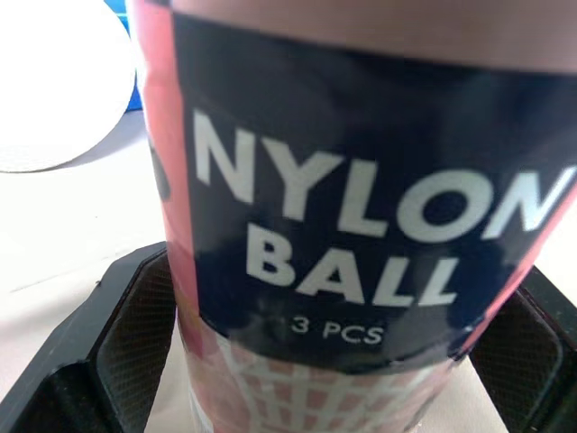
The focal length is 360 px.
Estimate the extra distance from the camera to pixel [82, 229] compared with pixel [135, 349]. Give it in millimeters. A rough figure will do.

84 mm.

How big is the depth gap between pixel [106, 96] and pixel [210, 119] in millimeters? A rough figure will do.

141 mm.

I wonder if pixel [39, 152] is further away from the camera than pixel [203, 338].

Yep.

